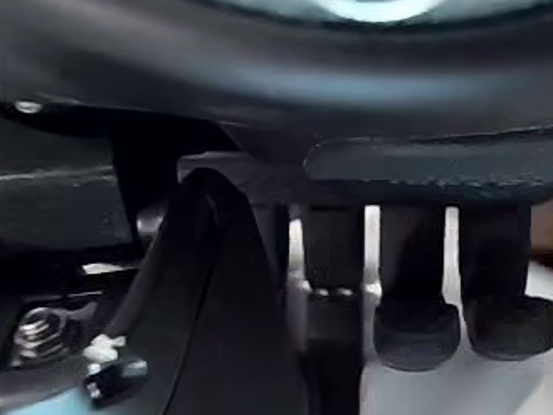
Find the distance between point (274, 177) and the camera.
88 mm
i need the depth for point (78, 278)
65 mm
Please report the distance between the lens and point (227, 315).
63 mm
